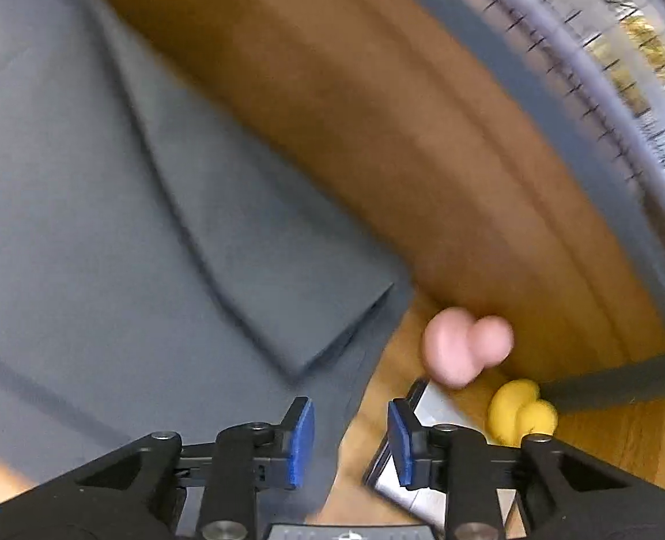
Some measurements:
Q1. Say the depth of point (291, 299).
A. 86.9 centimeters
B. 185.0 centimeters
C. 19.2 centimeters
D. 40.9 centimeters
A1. C

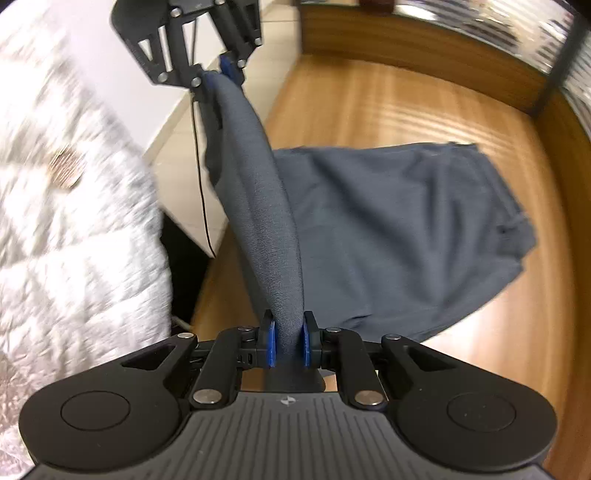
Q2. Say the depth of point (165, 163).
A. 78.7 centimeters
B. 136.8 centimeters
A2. B

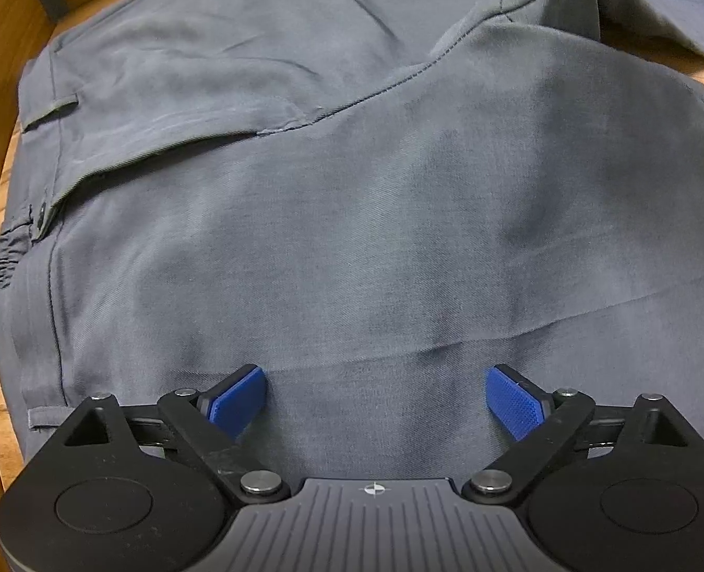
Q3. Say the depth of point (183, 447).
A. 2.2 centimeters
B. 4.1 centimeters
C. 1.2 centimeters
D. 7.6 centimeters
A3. D

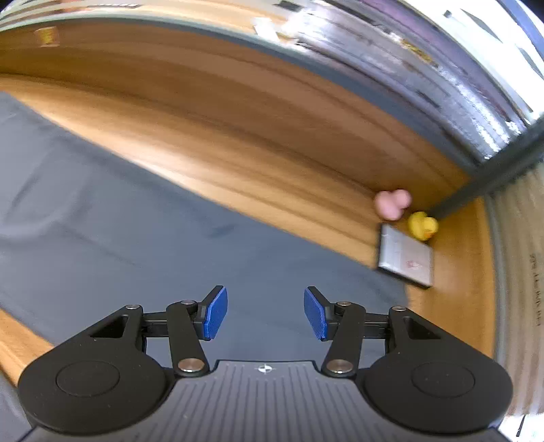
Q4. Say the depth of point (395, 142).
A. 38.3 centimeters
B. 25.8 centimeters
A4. B

